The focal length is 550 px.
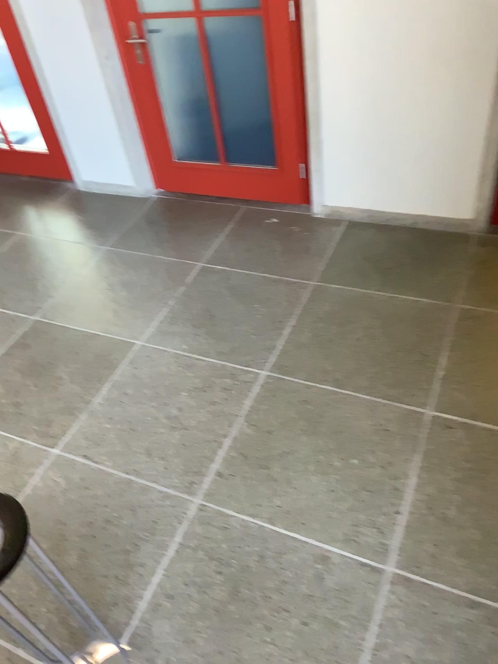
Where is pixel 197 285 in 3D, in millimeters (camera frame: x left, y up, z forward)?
(282, 221, 3064)

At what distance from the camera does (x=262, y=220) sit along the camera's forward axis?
3.47 m

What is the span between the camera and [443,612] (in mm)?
1688

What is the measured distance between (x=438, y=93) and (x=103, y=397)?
2.16 meters

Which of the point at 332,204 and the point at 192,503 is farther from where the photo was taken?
the point at 332,204

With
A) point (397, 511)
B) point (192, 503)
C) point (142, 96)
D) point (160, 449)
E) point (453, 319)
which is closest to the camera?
point (397, 511)

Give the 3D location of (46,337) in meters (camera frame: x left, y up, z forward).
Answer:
(1.06, -0.06, 2.92)

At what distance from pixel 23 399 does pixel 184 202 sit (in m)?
1.77

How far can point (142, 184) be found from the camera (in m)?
3.83

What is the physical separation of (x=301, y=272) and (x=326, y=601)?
1.73 metres

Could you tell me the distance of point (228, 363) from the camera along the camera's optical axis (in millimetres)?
2598

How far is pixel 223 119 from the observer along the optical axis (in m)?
3.33

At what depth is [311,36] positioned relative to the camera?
2.75m

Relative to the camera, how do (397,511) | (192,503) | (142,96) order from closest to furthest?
(397,511) → (192,503) → (142,96)

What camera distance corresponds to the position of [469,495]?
195cm

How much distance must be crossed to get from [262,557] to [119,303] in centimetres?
166

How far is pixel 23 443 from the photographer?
241 centimetres

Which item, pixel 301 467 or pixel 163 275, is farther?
pixel 163 275

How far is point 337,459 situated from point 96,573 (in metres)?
0.97

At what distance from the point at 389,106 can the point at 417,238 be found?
0.73 m

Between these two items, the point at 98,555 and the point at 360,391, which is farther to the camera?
the point at 360,391

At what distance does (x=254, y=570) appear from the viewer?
6.11 feet

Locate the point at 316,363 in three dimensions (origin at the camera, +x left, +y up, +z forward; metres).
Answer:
(-0.31, -0.17, 2.52)
